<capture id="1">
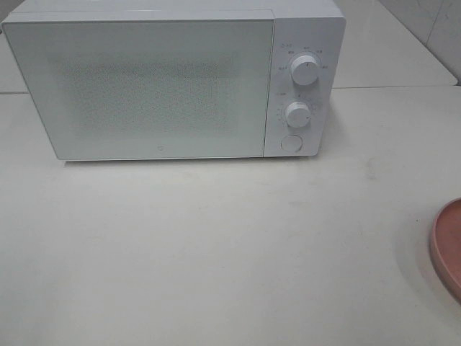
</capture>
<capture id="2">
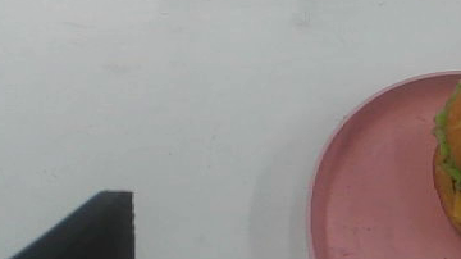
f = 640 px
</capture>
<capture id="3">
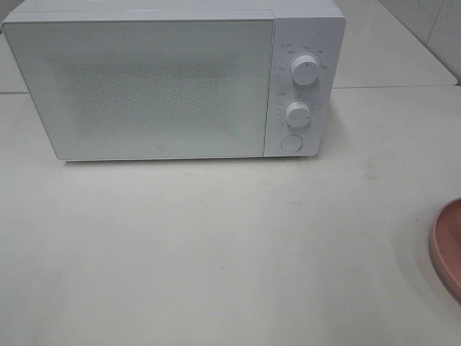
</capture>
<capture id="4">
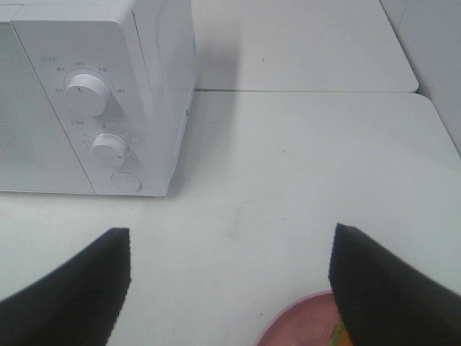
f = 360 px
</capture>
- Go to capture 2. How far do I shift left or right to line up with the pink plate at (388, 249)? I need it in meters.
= right 0.050
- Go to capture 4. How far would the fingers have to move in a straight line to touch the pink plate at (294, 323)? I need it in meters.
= 0.277
